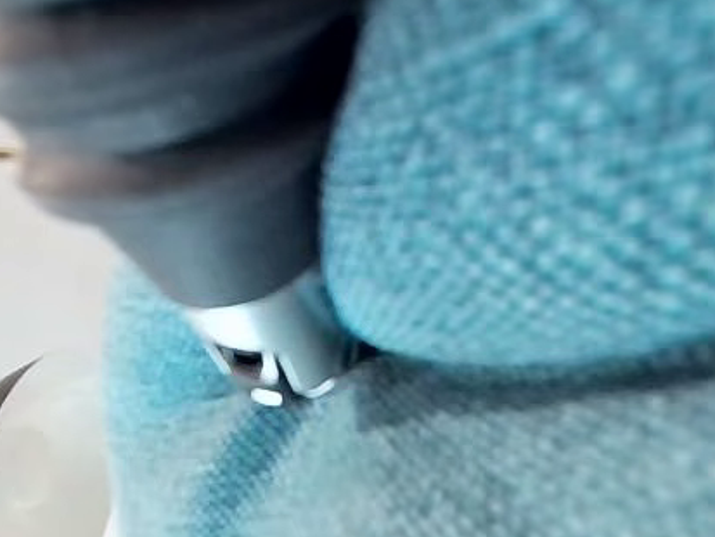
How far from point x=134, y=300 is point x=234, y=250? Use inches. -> approx 1.4 inches
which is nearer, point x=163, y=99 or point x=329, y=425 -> The closer one is point x=163, y=99.
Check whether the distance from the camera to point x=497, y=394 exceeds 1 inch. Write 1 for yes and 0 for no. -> 1
